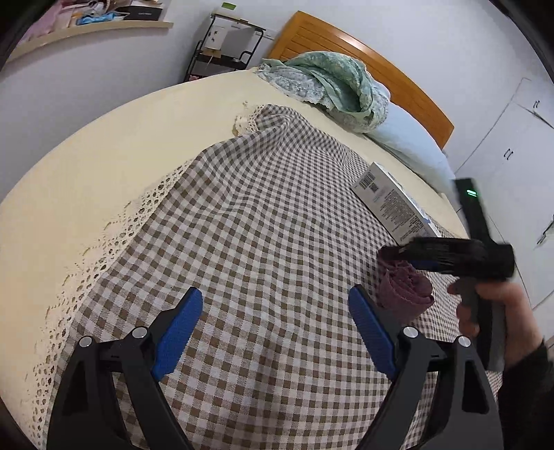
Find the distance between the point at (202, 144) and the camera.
~26.3 centimeters.
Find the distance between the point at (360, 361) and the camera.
~16.4 centimeters.
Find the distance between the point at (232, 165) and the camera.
~24.7 centimeters.
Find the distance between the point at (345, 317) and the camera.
~19.1 centimeters.
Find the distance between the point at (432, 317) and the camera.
~26.4 centimeters.
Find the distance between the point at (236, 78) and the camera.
~62.5 centimeters.
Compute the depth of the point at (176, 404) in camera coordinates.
~9.0 centimeters.
